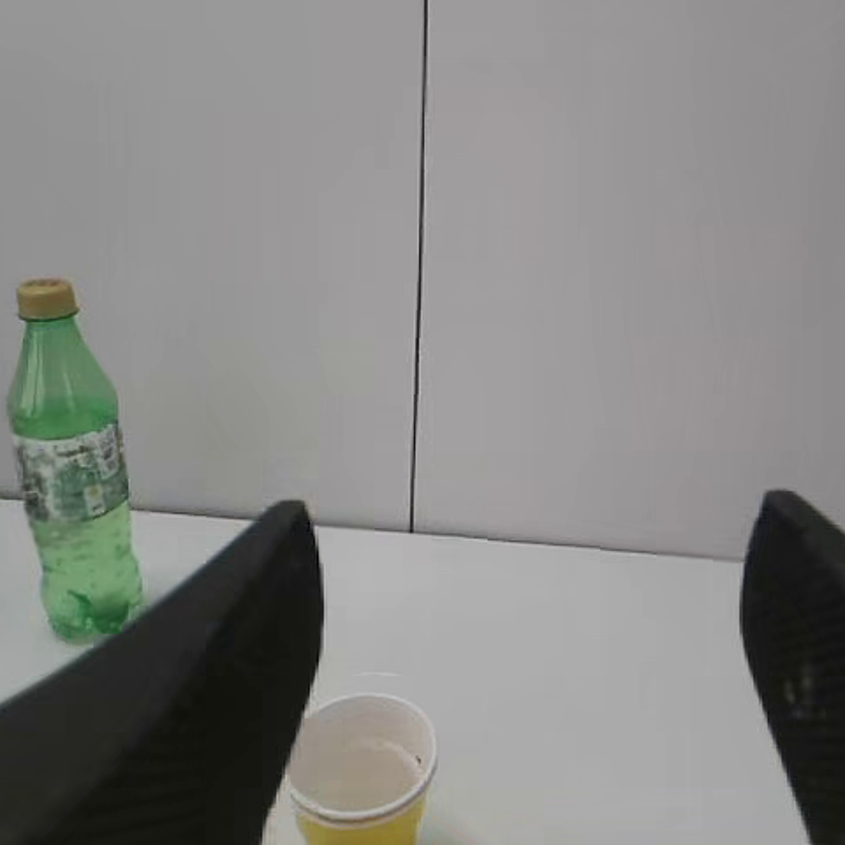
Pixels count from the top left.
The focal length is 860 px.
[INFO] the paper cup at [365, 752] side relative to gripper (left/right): left
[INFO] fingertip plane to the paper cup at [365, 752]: 0.22 metres
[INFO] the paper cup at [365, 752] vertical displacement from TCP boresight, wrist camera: down 0.27 metres
